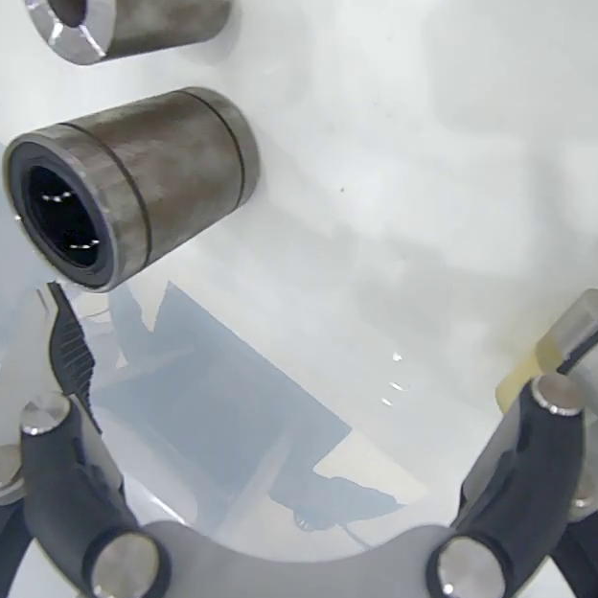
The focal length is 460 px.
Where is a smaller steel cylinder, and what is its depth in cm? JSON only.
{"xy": [112, 189], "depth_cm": 12.6}
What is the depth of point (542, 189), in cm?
13.1
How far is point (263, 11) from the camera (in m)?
0.147
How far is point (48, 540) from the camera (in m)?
0.067
